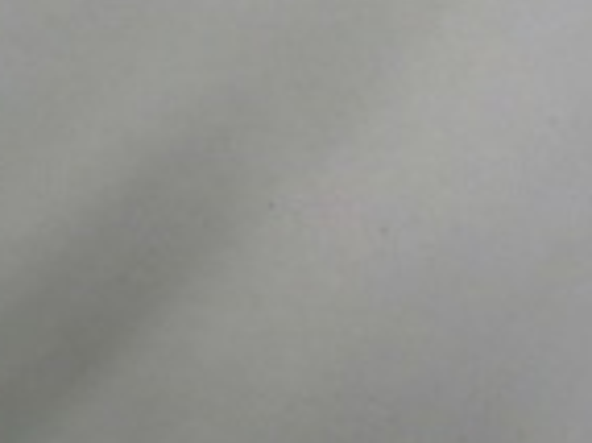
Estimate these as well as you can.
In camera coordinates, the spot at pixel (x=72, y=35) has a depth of 15.8 cm.
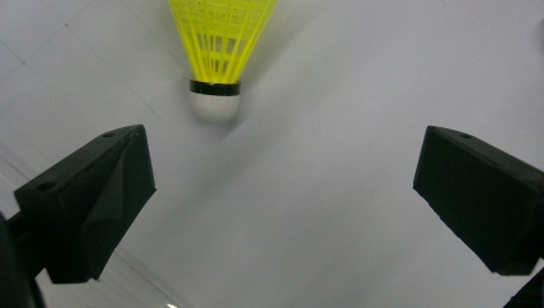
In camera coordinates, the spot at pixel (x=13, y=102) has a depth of 14.5 cm.
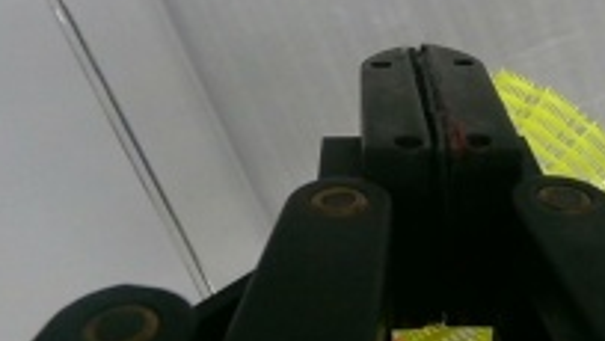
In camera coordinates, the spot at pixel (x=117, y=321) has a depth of 6.6 cm.
